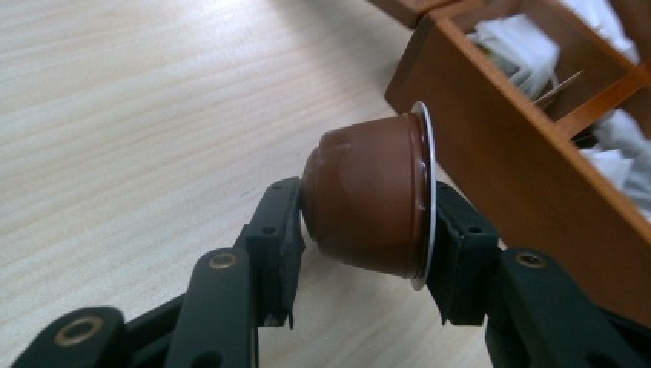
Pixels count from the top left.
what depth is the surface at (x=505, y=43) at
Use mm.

Somewhere near 132mm.

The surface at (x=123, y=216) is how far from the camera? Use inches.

Close to 4.9in.

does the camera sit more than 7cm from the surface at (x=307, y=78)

yep

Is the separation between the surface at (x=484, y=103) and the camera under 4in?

nope

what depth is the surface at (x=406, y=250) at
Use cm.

8.0cm from the camera.

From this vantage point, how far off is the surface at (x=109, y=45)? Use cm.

15.7cm or so.

